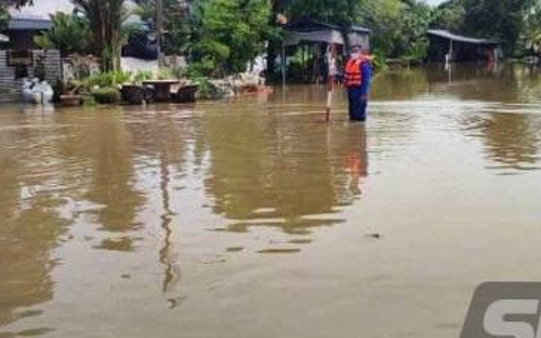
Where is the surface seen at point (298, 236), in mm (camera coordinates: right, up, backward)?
(234, -559, -6640)

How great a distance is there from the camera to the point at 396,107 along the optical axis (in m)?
21.9

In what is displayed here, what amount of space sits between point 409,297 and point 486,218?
2.41 m

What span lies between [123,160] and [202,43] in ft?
69.5

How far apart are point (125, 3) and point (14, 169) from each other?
2113 cm

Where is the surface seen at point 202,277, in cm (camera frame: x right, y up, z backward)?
(-47, -75, -552)

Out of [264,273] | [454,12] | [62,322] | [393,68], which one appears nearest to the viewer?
[62,322]

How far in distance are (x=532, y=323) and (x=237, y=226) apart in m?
3.20

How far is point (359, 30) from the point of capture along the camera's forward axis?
158ft

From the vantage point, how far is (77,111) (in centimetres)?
2220

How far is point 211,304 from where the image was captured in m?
4.95

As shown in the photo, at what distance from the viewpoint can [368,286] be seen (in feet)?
17.1

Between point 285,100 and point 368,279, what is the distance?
21.4m

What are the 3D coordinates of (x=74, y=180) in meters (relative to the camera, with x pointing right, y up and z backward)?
(-2.39, -0.14, -9.93)

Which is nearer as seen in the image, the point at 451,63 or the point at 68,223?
the point at 68,223

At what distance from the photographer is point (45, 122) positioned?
18.9 m

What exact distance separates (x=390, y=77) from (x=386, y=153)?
3368 centimetres

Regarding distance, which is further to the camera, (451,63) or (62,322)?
(451,63)

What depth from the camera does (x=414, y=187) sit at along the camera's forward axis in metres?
8.78

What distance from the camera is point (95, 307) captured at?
16.3 feet

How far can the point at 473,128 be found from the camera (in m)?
15.5

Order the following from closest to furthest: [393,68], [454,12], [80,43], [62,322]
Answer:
1. [62,322]
2. [80,43]
3. [393,68]
4. [454,12]
